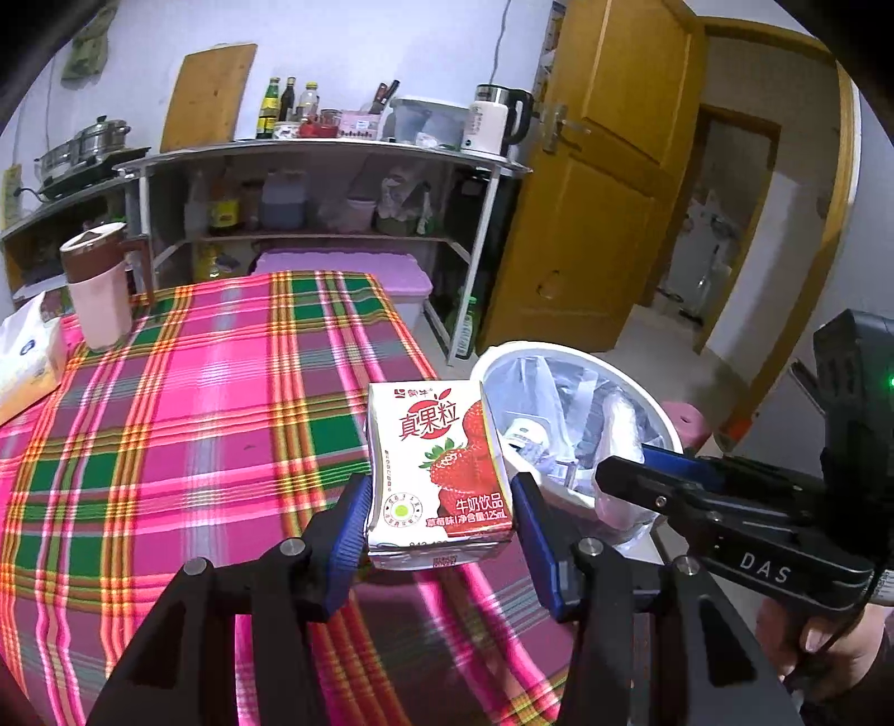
The strawberry milk carton is roughly 4.6 cm across.
Measured in 3D, the distance from the pink-lidded storage box at pixel (398,273) to the strawberry milk carton at pixel (442,505) is 98.3 cm.
